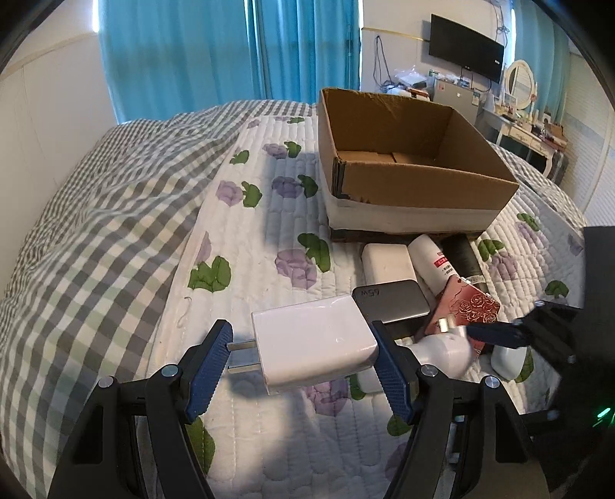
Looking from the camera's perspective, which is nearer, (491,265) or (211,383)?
(211,383)

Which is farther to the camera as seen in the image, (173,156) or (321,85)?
(321,85)

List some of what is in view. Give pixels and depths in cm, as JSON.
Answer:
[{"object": "open cardboard box", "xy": [408, 169], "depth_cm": 16.3}, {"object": "floral quilt", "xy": [269, 238], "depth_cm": 23.7}, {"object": "white plug charger", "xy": [313, 344], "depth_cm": 9.6}, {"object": "grey checked blanket", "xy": [96, 230], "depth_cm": 12.1}]

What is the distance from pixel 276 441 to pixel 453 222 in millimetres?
264

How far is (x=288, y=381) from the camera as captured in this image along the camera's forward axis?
0.288ft

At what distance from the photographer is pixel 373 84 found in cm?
151.7

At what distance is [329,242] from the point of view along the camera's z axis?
25.5 cm

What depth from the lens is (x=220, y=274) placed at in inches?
6.48

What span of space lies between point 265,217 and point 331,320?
0.170 metres

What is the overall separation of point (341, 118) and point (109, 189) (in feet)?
1.047

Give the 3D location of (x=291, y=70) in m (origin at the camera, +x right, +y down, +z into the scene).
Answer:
(-0.059, -1.708, 1.589)

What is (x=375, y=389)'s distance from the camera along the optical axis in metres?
0.149

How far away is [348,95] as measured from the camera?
0.260 m

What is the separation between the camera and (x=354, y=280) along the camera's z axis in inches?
9.16

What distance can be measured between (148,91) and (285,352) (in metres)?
1.236

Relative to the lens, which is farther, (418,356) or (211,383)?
(418,356)

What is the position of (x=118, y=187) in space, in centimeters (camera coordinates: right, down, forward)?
(-17.7, -7.4, 17.5)

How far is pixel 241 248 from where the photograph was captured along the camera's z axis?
201mm
